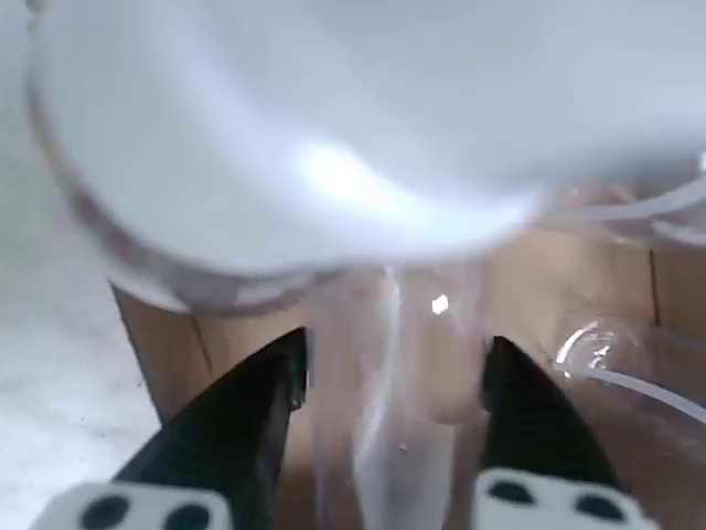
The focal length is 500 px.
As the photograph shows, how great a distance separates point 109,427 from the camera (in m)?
0.145

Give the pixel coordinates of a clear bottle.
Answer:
(386, 441)

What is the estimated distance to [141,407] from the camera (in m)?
0.146

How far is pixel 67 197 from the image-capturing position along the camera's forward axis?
0.425ft

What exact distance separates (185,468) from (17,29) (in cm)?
11.4

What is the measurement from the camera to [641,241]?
0.163 metres

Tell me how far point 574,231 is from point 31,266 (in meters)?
0.157

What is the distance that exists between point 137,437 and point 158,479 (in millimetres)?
82

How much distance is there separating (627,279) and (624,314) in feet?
0.040

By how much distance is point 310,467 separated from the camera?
141 mm

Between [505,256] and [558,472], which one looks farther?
[505,256]

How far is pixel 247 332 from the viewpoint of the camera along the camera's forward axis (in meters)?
0.133

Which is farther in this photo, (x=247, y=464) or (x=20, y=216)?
(x=20, y=216)

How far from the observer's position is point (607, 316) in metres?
0.171

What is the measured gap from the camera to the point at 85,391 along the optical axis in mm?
141

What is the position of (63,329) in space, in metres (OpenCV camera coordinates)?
(-0.082, 0.018, 0.137)

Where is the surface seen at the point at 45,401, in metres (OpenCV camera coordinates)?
(-0.089, 0.038, 0.140)

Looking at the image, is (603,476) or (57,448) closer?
(603,476)
